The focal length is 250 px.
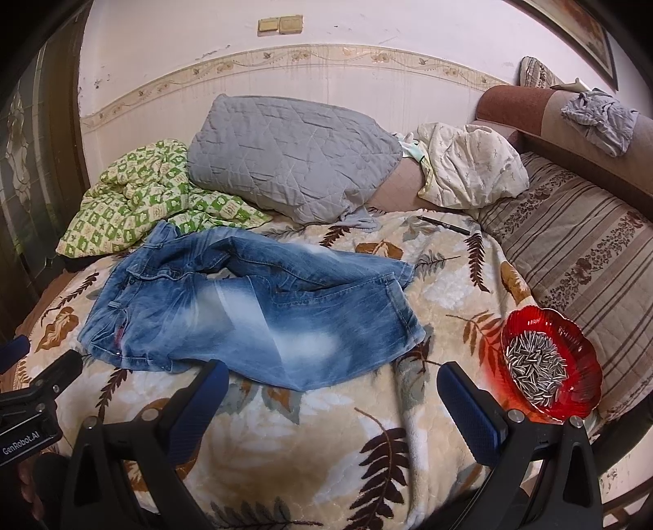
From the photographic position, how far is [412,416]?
227mm

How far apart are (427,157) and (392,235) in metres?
0.340

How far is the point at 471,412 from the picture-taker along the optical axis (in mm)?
74

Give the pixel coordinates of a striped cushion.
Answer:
(579, 253)

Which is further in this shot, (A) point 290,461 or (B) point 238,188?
(B) point 238,188

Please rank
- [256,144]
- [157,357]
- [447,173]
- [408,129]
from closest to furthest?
[157,357], [256,144], [447,173], [408,129]

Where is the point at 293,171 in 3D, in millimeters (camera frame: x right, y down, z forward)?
(-87, -275, 549)

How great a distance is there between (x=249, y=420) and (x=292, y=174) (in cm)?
51.6

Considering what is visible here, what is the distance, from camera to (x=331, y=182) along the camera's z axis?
21.72 inches

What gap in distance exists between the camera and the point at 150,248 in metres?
0.433

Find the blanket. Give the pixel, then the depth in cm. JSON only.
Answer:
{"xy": [310, 449], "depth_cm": 21.8}

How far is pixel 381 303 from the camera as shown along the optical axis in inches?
12.65

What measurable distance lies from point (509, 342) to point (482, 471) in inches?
7.75

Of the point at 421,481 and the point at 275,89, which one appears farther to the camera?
the point at 275,89

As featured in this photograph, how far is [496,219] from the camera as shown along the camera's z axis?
1.895ft

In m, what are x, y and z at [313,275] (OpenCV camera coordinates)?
(-0.027, -0.019, 0.389)

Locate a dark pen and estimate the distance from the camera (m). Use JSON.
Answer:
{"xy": [444, 225], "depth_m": 0.621}

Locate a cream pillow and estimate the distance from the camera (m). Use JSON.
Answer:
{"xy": [469, 167], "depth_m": 0.610}

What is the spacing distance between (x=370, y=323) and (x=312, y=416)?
0.132m

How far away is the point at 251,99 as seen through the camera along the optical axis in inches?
23.45

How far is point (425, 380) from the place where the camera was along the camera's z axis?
28.1 cm
